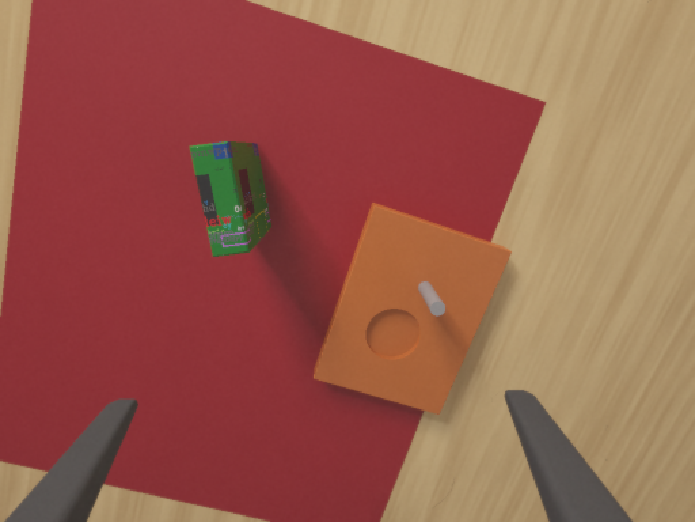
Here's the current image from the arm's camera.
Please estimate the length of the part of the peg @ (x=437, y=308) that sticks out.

3 cm

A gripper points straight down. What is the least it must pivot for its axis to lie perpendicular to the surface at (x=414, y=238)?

0 deg

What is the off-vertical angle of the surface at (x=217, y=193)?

90 deg

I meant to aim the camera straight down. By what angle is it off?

15 deg

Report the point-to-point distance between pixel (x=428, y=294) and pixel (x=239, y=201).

10 cm

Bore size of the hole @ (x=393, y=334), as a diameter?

3 cm

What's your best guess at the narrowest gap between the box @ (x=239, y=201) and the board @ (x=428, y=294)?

5 cm

